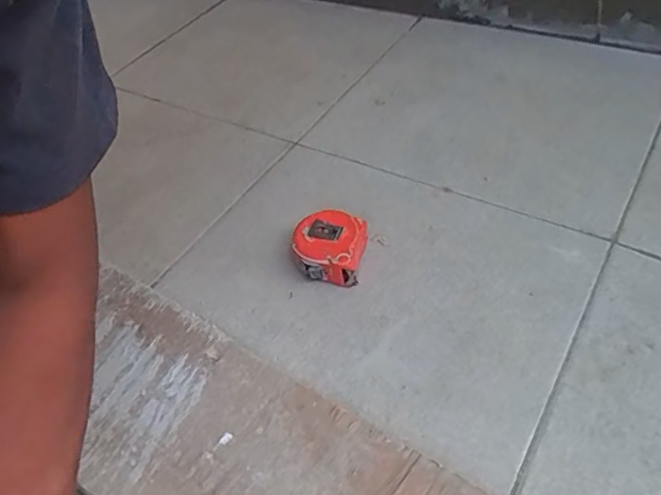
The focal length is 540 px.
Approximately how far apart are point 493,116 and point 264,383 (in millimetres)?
477

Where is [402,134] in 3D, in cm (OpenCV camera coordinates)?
(9.6, -15.0, 72.1)

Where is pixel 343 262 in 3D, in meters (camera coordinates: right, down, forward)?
(0.013, 0.015, 0.532)

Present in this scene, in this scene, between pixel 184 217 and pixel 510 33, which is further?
pixel 510 33

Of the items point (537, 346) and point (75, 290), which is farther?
point (537, 346)

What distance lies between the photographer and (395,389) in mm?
474

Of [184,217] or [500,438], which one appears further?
[184,217]

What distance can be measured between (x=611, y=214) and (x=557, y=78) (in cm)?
27.5

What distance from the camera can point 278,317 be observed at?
0.538 meters

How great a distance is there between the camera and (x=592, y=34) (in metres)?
0.796

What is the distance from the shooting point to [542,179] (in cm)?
62.9

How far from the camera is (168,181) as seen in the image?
0.729 meters

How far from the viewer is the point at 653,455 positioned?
42.0 cm

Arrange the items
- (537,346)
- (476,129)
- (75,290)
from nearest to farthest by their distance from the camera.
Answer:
(75,290)
(537,346)
(476,129)

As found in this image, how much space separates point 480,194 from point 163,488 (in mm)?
441

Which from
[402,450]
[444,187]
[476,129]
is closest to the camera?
[402,450]

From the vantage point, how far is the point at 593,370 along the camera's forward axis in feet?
1.534

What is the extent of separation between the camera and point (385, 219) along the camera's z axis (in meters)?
0.613

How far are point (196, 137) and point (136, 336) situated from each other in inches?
14.48

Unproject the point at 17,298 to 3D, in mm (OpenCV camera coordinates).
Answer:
(-176, 29, 305)

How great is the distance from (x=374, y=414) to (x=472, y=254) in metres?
0.205

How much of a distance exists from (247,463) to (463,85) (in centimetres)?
58.7

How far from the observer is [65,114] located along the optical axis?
0.904 ft
